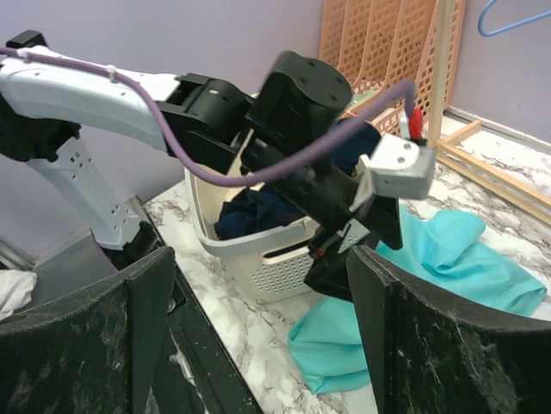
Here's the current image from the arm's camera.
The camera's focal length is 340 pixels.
Relative to the camera, the white perforated laundry basket at (x=270, y=276) sits at a depth of 513 millimetres.
